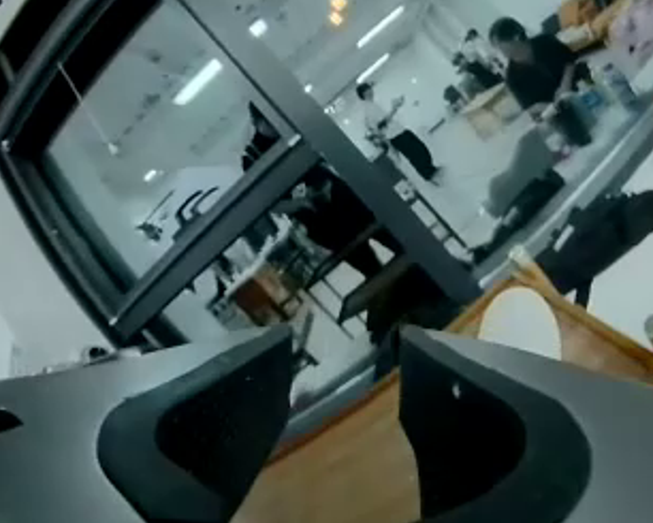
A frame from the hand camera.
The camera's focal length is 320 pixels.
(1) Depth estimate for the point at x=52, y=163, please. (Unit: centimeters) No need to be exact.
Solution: 98
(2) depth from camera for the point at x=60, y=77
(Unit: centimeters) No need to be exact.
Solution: 74
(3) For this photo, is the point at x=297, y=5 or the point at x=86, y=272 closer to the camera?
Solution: point at x=86, y=272
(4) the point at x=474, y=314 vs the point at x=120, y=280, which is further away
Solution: point at x=120, y=280
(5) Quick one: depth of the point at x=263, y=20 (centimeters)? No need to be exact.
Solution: 268
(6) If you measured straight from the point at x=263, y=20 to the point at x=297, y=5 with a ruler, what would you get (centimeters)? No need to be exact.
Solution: 63
